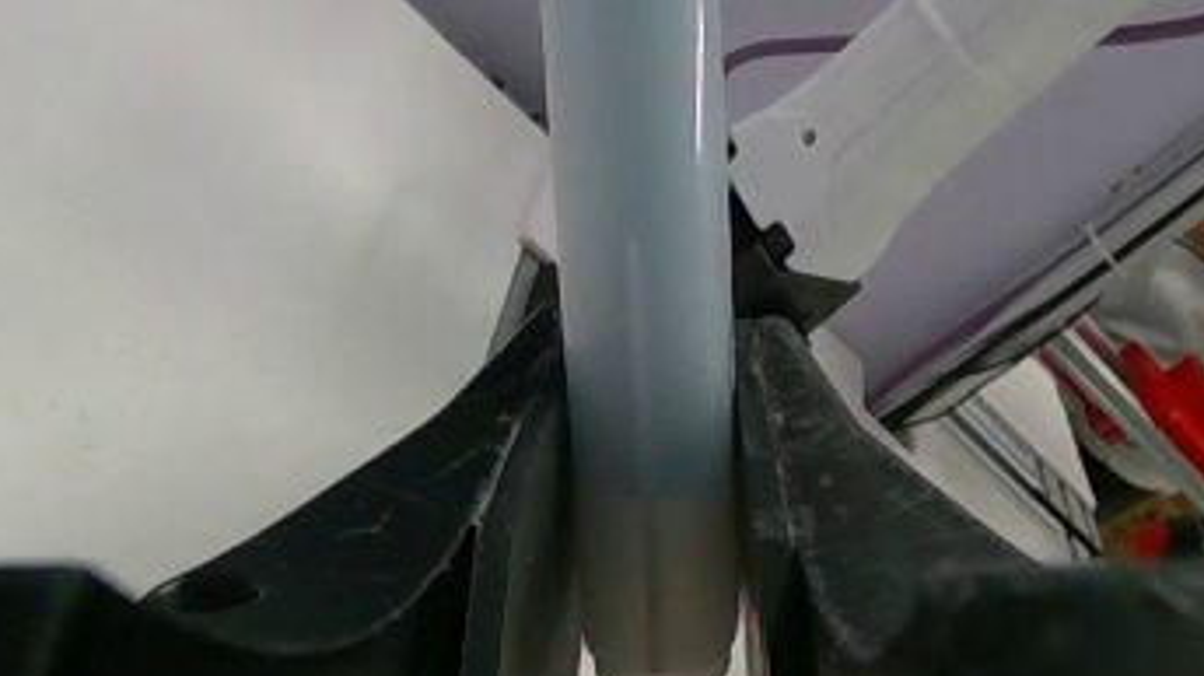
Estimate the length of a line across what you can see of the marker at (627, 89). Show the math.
True span ≈ 1.4 cm
Edges: (548, 95), (722, 84)
Apparent span = √((722 − 548)² + (95 − 84)²) = 174 px
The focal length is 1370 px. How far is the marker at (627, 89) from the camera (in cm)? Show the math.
Depth = focal length × true span ÷ apparent span = 1370 × 1.4 ÷ 174 = 11.0 cm
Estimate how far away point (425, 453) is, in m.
0.10
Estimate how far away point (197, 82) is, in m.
0.56
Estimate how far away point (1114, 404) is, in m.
1.44
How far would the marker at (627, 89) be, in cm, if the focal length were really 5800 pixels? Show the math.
Depth = focal length × true span ÷ apparent span = 5800 × 1.4 ÷ 174 = 46.7 cm
